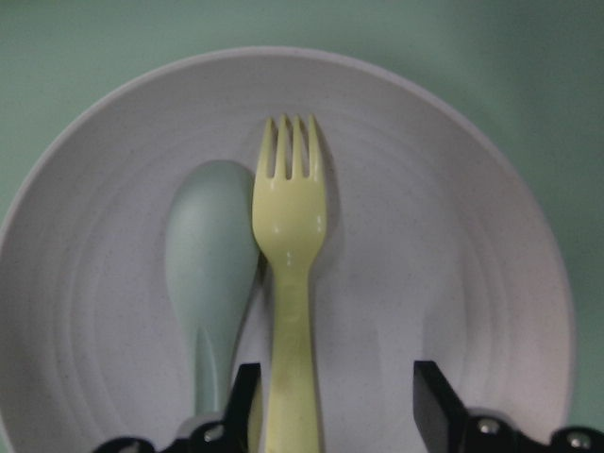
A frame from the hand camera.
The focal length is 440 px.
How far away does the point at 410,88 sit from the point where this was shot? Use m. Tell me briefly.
The depth of the point at 410,88 is 0.134 m.
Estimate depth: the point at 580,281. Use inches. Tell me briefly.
From where the picture was taken, the point at 580,281 is about 6.4 in away.
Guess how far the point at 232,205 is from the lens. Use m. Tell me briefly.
From the lens, the point at 232,205 is about 0.155 m away.
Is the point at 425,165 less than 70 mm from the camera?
No
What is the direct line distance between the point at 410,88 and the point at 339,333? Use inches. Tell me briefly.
Measured point to point, the point at 410,88 and the point at 339,333 are 3.6 in apart.
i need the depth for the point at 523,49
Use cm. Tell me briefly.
Measured from the camera, the point at 523,49 is 16.0 cm away.
